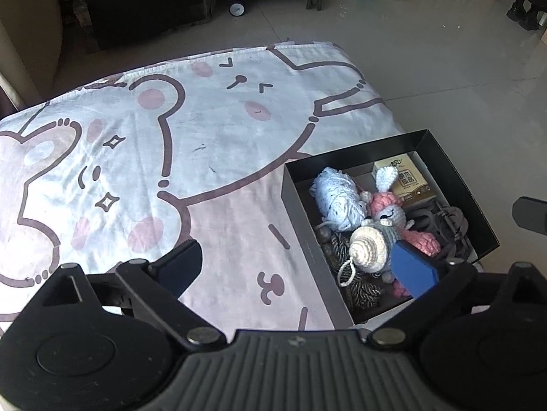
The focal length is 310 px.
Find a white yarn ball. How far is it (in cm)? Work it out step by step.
Location: (337, 200)
Opposite edges: (318, 210), (357, 189)
Span in pixels = sqrt((357 - 318)**2 + (210 - 189)**2) = 44 px
Actual span ~ 4.6 cm
Distance from the camera = focal length * actual span / span in pixels = 310 * 4.6 / 44 = 32.4 cm
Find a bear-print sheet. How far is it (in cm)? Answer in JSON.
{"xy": [171, 137], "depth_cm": 41.7}
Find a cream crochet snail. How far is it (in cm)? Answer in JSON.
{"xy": [367, 249], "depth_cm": 27.2}
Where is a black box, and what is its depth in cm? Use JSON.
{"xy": [448, 181], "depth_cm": 36.0}
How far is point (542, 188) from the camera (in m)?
0.66
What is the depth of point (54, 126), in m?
0.41
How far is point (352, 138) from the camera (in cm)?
44.2
